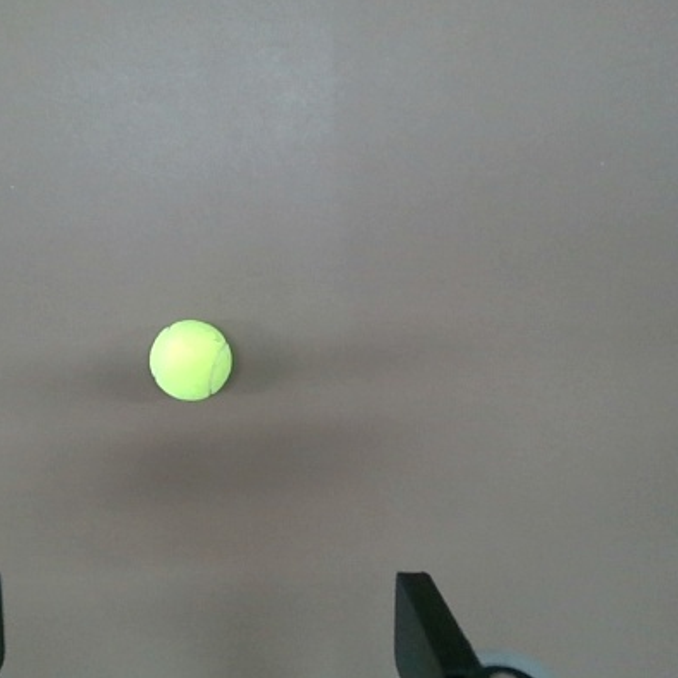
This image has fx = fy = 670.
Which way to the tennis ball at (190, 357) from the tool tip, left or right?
Left.
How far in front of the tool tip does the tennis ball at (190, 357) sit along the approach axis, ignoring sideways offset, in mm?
365 mm.
